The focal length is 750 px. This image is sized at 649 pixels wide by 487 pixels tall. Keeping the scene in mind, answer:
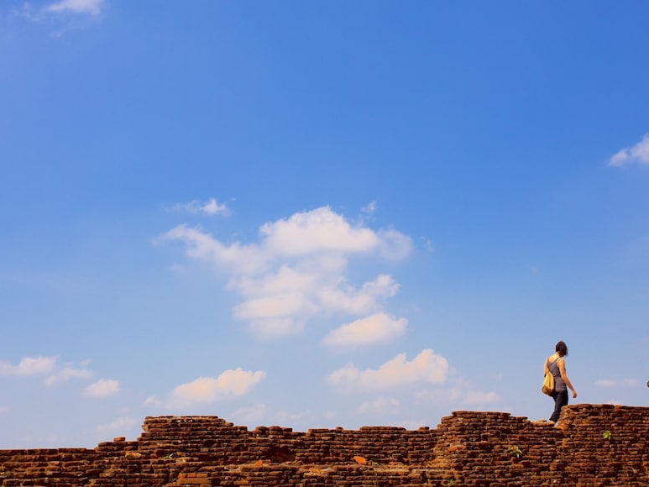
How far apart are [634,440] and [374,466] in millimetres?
4447

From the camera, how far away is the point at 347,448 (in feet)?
34.7

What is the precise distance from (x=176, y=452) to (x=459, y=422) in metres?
4.18

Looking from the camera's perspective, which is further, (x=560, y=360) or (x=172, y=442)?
(x=560, y=360)

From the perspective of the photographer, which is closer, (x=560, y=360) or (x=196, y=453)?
(x=196, y=453)

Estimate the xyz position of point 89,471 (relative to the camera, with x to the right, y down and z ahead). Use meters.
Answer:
(-2.92, 2.83, 9.26)

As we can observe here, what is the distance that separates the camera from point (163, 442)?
989cm

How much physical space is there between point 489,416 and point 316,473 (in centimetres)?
303

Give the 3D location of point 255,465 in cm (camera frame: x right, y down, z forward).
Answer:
(-90, 291, 984)

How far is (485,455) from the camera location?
11.0 m

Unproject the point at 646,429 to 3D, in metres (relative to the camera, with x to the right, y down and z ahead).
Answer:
(5.13, 2.96, 12.09)

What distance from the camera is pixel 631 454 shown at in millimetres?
11820

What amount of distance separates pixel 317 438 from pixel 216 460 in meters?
1.47

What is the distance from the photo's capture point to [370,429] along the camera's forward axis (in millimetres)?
10846

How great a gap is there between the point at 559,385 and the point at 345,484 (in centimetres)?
439

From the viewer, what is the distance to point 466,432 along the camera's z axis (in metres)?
11.1

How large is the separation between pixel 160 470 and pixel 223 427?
108 centimetres

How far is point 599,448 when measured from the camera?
11659mm

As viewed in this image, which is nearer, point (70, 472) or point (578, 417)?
point (70, 472)

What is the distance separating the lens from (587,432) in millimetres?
11710

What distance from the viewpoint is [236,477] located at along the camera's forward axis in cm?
956
